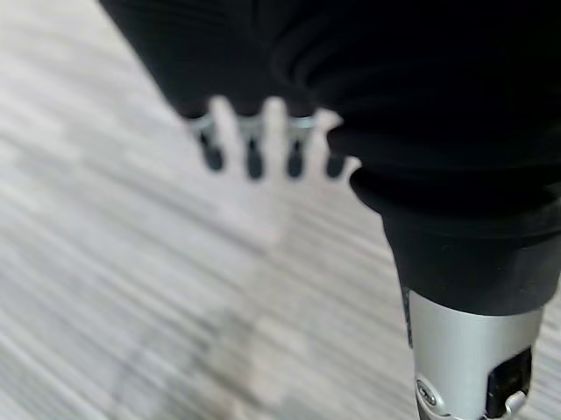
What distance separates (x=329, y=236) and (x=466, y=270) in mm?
296

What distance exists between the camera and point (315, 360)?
290 millimetres

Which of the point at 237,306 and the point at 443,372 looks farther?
the point at 237,306

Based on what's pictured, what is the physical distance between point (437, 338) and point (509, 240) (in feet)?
0.139

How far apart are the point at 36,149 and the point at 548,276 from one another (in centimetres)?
62.0

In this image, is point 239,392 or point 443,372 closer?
point 443,372

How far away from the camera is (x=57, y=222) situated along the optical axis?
37.2 centimetres

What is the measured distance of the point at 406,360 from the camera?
294 millimetres

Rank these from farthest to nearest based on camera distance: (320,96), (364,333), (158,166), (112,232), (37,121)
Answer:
(37,121) → (158,166) → (112,232) → (364,333) → (320,96)

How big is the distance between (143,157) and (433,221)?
18.51 inches

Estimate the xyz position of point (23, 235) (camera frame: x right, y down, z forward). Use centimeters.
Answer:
(-34.7, 1.3, 36.1)

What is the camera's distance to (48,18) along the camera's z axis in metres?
0.670

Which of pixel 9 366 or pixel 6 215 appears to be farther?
pixel 6 215

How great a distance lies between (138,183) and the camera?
414mm

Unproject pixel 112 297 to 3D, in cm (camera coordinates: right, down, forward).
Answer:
(-20.3, 8.4, 32.1)

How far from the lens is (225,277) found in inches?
13.31

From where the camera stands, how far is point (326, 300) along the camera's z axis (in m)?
0.327

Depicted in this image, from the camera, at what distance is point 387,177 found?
0.078m

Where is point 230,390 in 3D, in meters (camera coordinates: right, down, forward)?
(-0.056, 0.165, 0.274)

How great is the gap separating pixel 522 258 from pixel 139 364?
13.03 inches

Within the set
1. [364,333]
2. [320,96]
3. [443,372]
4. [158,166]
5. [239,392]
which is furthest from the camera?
[158,166]

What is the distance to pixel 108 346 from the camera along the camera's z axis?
0.294 meters

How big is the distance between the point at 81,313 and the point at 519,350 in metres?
0.385
